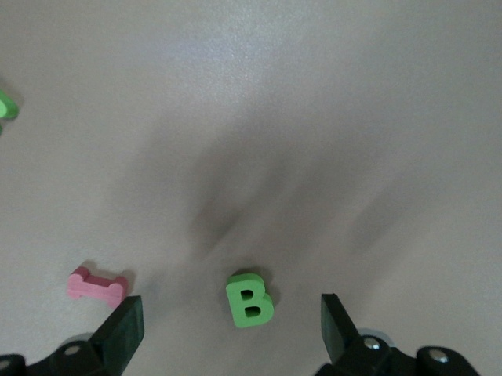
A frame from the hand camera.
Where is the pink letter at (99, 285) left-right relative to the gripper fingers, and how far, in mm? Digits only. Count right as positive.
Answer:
-78
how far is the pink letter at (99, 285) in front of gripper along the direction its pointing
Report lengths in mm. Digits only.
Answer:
13
